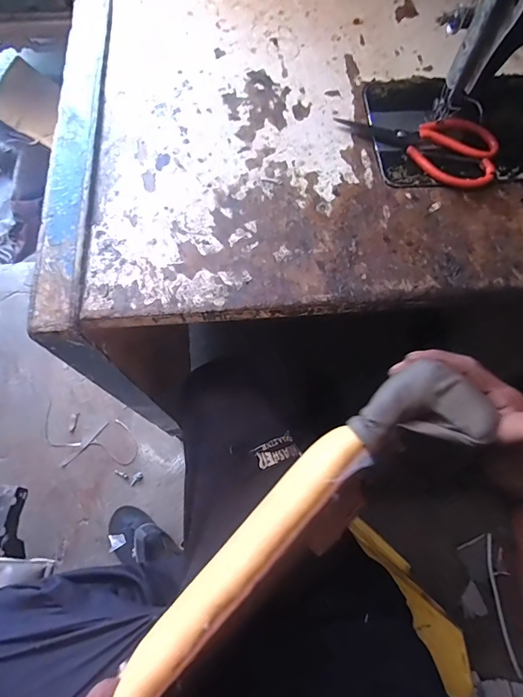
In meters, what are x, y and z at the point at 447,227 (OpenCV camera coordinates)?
(0.215, -0.140, 0.453)

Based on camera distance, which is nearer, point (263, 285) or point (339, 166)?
point (263, 285)

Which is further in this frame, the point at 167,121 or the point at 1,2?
the point at 1,2

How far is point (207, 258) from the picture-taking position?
43.3 cm

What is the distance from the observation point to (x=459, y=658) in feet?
1.717

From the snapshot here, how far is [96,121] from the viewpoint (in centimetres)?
49.7

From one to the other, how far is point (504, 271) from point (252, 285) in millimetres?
278

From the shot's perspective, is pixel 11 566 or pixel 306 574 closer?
pixel 306 574

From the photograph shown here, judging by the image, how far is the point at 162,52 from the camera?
1.818 ft

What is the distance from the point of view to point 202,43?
55.9cm

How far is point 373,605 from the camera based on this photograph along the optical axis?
1.454ft

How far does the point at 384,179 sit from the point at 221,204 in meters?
0.199

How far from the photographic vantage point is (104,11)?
577mm

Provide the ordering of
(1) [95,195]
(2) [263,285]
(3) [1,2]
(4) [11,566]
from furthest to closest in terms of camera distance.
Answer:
(3) [1,2] → (4) [11,566] → (1) [95,195] → (2) [263,285]

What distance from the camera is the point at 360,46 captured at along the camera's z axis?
1.812 feet

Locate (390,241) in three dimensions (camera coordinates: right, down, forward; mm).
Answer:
(145, -121, 442)

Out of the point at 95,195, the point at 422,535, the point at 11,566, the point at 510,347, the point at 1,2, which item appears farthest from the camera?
the point at 1,2

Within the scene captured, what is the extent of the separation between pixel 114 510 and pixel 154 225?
83.0 centimetres

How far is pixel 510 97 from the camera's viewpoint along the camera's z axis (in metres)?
0.512

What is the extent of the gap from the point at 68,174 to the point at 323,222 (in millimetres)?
307

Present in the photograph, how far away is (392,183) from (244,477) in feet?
1.315

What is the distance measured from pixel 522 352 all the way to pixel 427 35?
630mm

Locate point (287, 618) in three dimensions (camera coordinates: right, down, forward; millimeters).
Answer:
(29, 301, 436)
